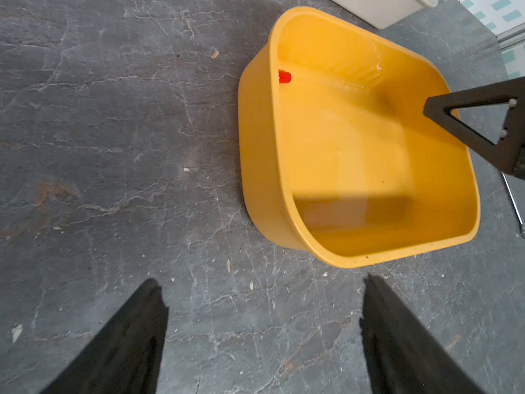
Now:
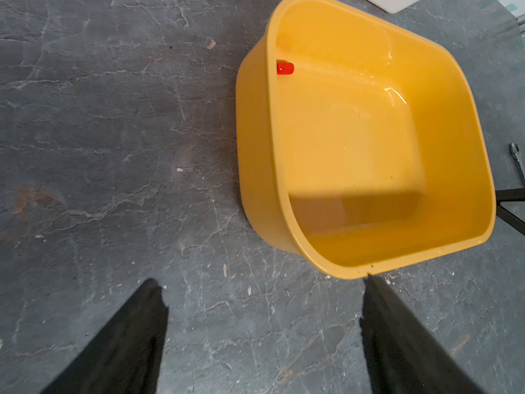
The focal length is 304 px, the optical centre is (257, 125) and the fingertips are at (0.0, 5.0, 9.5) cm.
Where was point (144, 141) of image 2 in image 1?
[154, 141]
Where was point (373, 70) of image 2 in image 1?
[363, 81]
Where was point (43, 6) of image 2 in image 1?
[63, 15]
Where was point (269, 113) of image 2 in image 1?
[272, 114]
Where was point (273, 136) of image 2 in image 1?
[276, 134]
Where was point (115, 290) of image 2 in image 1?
[126, 281]
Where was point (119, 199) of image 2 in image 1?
[131, 196]
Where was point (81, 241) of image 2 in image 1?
[95, 234]
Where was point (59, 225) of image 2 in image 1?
[75, 218]
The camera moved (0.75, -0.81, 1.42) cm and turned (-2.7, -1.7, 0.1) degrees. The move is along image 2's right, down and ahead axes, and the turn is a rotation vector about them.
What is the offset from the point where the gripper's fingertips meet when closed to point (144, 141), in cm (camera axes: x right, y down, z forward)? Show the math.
In image 1: (154, 141)
Lens distortion: small
Without the rotation = (154, 141) rotated by (2.7, 1.7, -0.1) degrees = (164, 127)
Parallax in x = 164 - 144 = 20 px
Pixels from centre = 164 - 257 = -93 px
Depth = (focal length * move right - pixels from centre * move ahead) / parallax = (304 * 0.75 - (-93) * 1.42) / 20 = (228 - (-132.06)) / 20 = 360.06 / 20 = 18.0 cm
Right of the camera = (x - centre x) * depth / focal length = (144 - 257) * 18.0 / 304 = -6.7 cm
Down from the camera = (y - centre y) * depth / focal length = (141 - 125) * 18.0 / 304 = 0.9 cm
From the fingertips = (right, down, depth) - fingertips = (-6.7, 0.9, 18.0) - (0.0, 5.0, 9.5) = (-6.7, -4.1, 8.5) cm
Would the fingertips close on that exact spot? no
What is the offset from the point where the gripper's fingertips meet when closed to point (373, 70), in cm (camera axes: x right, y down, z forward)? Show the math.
In image 1: (363, 81)
Lens distortion: small
Without the rotation = (363, 81) rotated by (2.7, 1.7, -0.1) degrees = (374, 65)
Parallax in y = 65 - 70 = -5 px, too small to triangulate
Depth by eye ~ 30.3 cm
Right of the camera ~ 11.5 cm
Down from the camera ~ -5.1 cm
From the fingertips = (right, down, depth) - fingertips = (11.5, -5.1, 30.3) - (0.0, 5.0, 9.5) = (11.5, -10.1, 20.8) cm
Would the fingertips close on that exact spot? no
